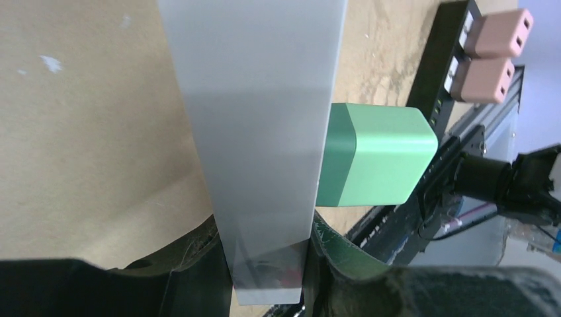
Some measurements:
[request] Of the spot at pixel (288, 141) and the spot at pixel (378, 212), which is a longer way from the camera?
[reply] the spot at pixel (378, 212)
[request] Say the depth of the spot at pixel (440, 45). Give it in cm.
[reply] 30.1 cm
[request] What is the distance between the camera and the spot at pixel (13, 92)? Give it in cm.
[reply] 11.7 cm
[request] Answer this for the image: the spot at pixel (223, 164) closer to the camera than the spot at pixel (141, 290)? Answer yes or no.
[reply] no
